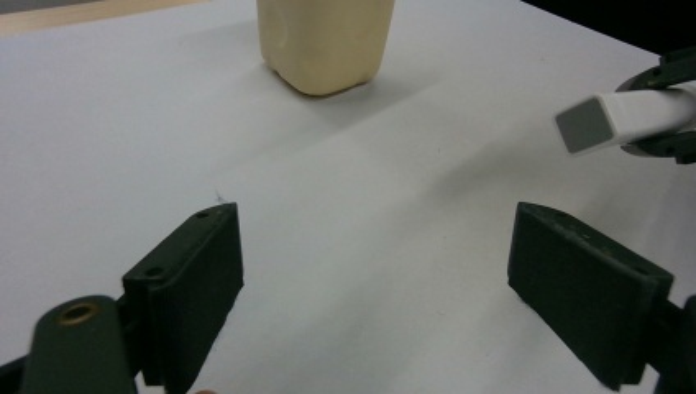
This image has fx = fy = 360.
closer to camera: the spot at pixel column 458, row 345 or the cream cup seen at column 325, row 40? The spot at pixel column 458, row 345.
Which is farther from the spot the photo was taken from, the spot at pixel column 337, row 347 or the spot at pixel column 599, row 50? The spot at pixel column 599, row 50.
In this image, which is closer: the spot at pixel column 480, row 74 or the spot at pixel column 258, row 105? The spot at pixel column 258, row 105.
Camera-wise, the spot at pixel column 179, row 163 or the spot at pixel column 297, row 306, which is closer? The spot at pixel column 297, row 306.
Find the real distance, not the image one, between the cream cup seen at column 325, row 40 and the spot at pixel column 297, row 306. (in m) About 0.174m.
What is the Euclidean distance between the spot at pixel column 179, row 163 and the spot at pixel column 337, row 347, in m? About 0.146m.
How much distance lies between the spot at pixel column 599, row 50 and the spot at pixel column 258, row 105, point to point, in m? About 0.426m.
